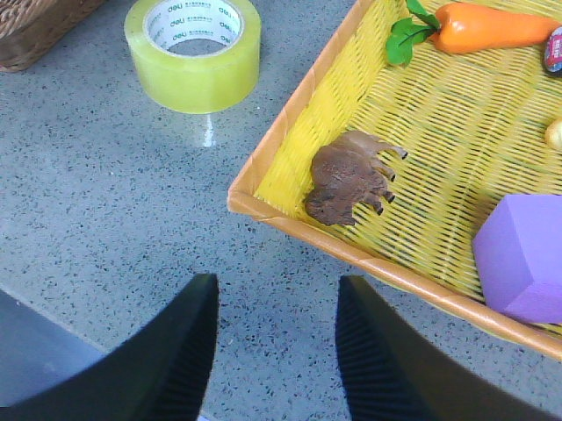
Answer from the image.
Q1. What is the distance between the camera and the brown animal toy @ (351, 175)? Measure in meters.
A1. That's 0.292 meters.

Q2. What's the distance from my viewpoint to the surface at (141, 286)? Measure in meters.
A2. Estimated at 0.293 meters.

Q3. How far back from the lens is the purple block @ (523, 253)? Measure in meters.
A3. About 0.243 meters.

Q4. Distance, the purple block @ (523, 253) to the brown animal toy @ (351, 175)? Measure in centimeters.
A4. Roughly 11.0 centimeters.

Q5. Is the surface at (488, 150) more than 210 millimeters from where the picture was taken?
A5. yes

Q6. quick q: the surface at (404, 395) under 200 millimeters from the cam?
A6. yes

